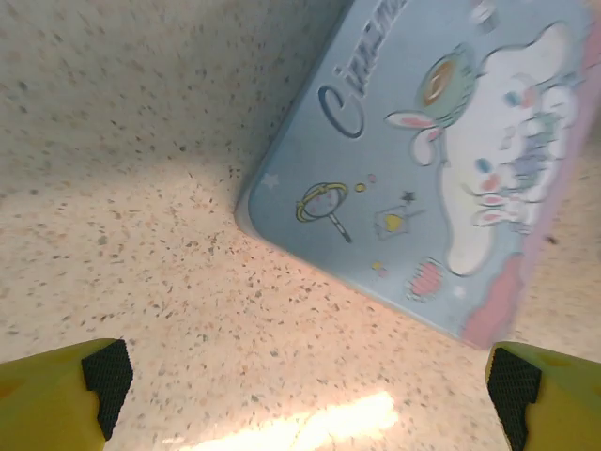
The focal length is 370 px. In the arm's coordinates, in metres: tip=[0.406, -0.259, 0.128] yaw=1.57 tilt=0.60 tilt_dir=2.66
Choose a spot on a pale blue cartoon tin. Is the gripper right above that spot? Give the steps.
Pale blue cartoon tin: at (416, 166)
Going straight down, the gripper lands at: (244, 296)
Gap right in the image ≈ 0.059 m
Gap up in the image ≈ 0.060 m
Image right, in the arm's axes = (cos(yaw), sin(yaw)) = (cos(1.57), sin(1.57)) = (0.001, 1.000)
Image up, in the arm's axes = (-sin(yaw), cos(yaw)) = (-1.000, 0.001)
Move = gap right × image right + gap up × image up = 0.059 × (0.001, 1.000) + 0.060 × (-1.000, 0.001) = (-0.060, 0.059) m
Goal = tip + move = (0.406, -0.259) + (-0.060, 0.059) = (0.346, -0.200) m
Distance to move = √((-0.060)² + 0.059²) = 0.084 m
Lined up (within 0.02 m)? 0.084 ≥ 0.02, so no
